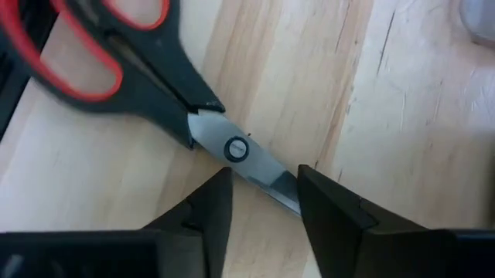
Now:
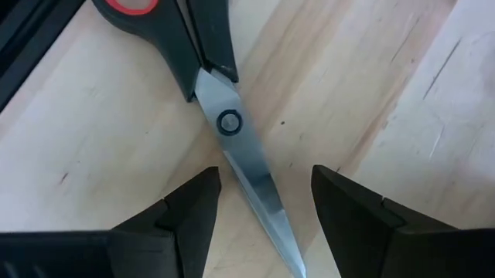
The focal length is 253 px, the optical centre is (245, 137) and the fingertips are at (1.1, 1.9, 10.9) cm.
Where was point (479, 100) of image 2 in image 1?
[430, 60]
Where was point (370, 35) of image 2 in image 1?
[309, 30]
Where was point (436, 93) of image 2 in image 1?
[387, 65]
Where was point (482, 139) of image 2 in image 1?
[445, 95]
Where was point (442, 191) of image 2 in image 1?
[422, 155]
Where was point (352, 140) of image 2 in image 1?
[321, 132]
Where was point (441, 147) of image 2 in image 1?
[408, 115]
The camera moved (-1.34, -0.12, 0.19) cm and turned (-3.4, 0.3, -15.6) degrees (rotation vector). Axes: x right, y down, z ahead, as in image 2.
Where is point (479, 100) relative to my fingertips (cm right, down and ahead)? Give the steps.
In image 1: (430, 60)
Lens distortion: small
With the camera's turn undone = (430, 60) rotated by (3.4, -0.3, 15.6) degrees = (447, 97)
Shift in x = 447 − 479 = -32 px
Pixels from centre = 447 − 245 = 202 px
Depth = (focal length × move right − pixels from centre × move ahead) / shift = (253 × (-1.34) − 202 × 0.19) / (-32) = (-339.02 − 38.38) / (-32) = -377.4 / (-32) = 11.8 cm
Right of the camera ≈ 11.1 cm
Down from the camera ≈ -1.7 cm
Offset = (right, down, depth) − fingertips = (11.1, -1.7, 11.8) − (1.1, 1.9, 10.9) = (10.0, -3.6, 0.9) cm
Between the fingers? no
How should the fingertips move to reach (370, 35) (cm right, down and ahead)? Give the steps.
In image 1: (309, 30)
Lens distortion: small
With the camera's turn undone = (309, 30) rotated by (3.4, -0.3, 15.6) degrees = (338, 34)
Shift in x = 338 − 370 = -32 px
Pixels from centre = 338 − 245 = 93 px
Depth = (focal length × move right − pixels from centre × move ahead) / shift = (253 × (-1.34) − 93 × 0.19) / (-32) = (-339.02 − 17.67) / (-32) = -356.69 / (-32) = 11.1 cm
Right of the camera = (x − centre x) × depth / focal length = (370 − 245) × 11.1 / 253 = 5.5 cm
Down from the camera = (y − centre y) × depth / focal length = (35 − 137) × 11.1 / 253 = -4.5 cm
Offset = (right, down, depth) − fingertips = (5.5, -4.5, 11.1) − (1.1, 1.9, 10.9) = (4.4, -6.4, 0.2) cm
Between the fingers? no
